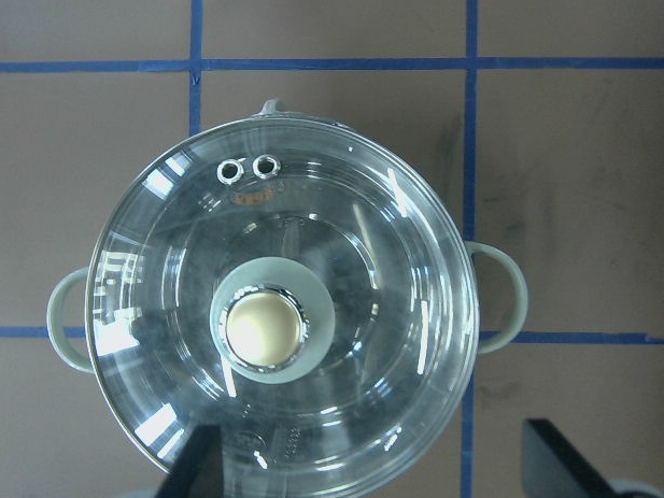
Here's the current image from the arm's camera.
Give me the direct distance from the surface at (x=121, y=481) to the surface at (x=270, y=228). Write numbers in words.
twenty-eight centimetres
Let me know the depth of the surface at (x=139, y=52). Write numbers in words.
forty-four centimetres
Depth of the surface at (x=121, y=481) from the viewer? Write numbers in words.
forty-five centimetres
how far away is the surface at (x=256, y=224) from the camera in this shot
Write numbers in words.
thirty-eight centimetres
